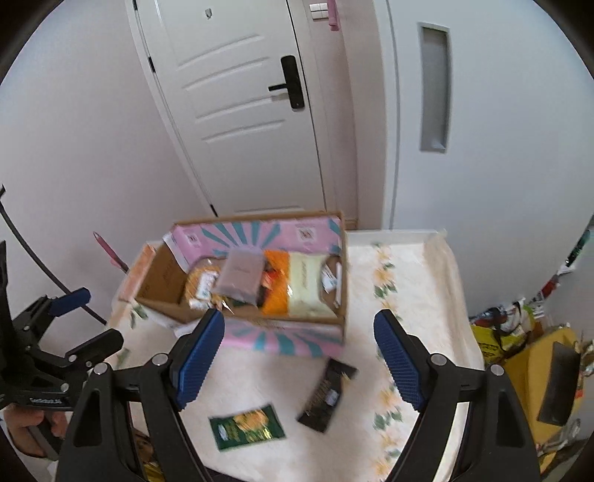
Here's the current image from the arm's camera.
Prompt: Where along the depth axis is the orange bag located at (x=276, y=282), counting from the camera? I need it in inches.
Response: 12.4 inches

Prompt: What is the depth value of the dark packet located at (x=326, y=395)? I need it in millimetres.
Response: 244 millimetres

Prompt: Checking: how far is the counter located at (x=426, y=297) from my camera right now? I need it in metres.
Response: 0.312 metres

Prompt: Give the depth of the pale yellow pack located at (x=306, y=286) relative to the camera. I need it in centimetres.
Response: 30.1 centimetres

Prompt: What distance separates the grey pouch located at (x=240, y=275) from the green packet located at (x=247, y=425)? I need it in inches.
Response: 8.9 inches

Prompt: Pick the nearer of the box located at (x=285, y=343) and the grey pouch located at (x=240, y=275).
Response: the box

